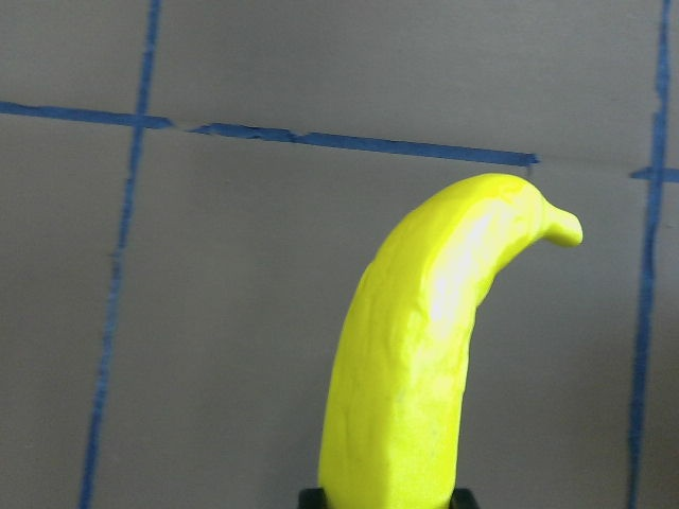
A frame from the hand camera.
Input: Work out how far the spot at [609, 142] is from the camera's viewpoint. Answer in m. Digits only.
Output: 0.358
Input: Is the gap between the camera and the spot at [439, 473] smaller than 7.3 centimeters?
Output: No.
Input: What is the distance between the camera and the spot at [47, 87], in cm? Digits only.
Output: 40.9
